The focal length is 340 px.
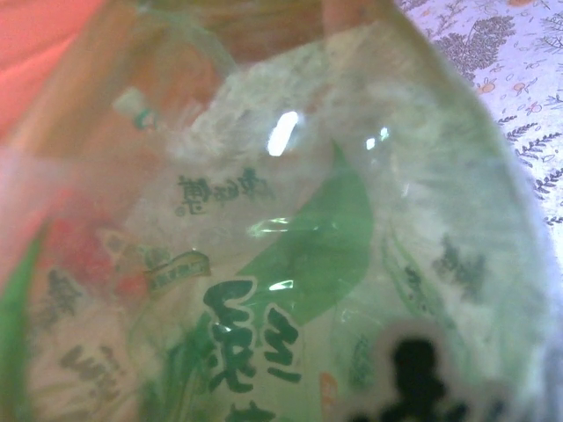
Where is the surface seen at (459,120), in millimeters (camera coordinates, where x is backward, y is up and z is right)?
(-298, 79, 155)

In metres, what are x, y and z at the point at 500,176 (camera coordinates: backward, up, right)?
(-0.246, 0.025, 0.158)

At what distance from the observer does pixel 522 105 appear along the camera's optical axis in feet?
0.895

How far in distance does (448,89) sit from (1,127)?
60.0 centimetres

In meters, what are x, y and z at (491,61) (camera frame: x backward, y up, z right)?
(-0.323, 0.141, 0.199)

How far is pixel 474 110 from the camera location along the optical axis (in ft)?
0.973

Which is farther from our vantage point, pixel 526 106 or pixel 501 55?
pixel 501 55

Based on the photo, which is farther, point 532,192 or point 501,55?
point 501,55

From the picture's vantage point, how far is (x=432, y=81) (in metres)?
0.341

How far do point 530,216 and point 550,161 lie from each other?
0.154 feet

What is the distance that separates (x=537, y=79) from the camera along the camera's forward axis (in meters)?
0.281

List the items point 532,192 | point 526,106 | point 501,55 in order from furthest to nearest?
point 501,55
point 526,106
point 532,192

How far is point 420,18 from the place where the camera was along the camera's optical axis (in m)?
0.443

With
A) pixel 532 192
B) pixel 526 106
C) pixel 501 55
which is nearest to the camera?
pixel 532 192

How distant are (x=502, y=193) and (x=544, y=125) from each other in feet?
0.221

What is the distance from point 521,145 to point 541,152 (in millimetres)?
15

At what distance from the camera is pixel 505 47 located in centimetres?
32.5

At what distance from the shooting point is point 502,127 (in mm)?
271

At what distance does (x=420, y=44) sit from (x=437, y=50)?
2.7 cm

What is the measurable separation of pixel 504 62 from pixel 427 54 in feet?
0.287

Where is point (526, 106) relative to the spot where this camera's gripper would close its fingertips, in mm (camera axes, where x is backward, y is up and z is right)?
(-175, 115, 193)

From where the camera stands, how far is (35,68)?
0.541m

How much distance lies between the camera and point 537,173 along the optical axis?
23.2 centimetres

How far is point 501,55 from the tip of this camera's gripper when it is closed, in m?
0.353
